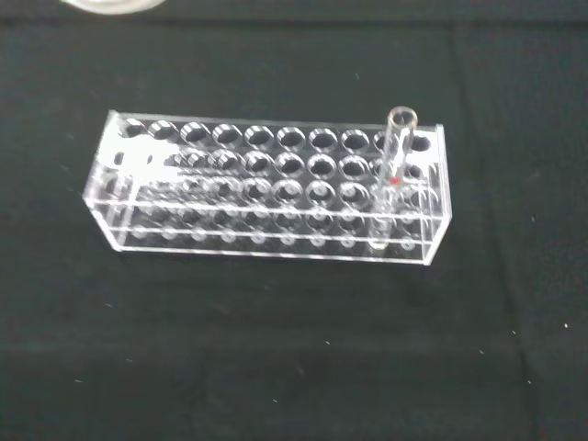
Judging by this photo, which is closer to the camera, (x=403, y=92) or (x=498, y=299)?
(x=498, y=299)

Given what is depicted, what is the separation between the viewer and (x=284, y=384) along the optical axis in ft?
1.268

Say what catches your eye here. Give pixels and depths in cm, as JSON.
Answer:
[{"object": "test tube", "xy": [394, 175], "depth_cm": 36.5}, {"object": "rack", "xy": [266, 187], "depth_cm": 42.8}]

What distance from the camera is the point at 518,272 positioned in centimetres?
43.5

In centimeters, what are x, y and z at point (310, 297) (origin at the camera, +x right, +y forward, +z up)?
(1.1, 42.1, -5.7)

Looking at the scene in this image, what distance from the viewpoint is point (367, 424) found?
1.225ft

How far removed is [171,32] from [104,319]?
0.310 metres

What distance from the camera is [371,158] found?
1.422ft

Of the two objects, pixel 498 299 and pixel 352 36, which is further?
pixel 352 36

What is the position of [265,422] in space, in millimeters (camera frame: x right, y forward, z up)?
(-20, 373, -133)

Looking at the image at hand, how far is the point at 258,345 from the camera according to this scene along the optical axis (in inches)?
15.77

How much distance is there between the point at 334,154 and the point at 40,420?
27.6 cm

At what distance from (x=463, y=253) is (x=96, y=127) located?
0.335m

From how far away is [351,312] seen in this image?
415mm

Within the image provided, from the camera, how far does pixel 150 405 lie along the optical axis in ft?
1.242

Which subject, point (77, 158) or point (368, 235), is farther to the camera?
point (77, 158)

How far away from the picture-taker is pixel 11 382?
0.386 m

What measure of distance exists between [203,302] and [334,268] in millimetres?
103
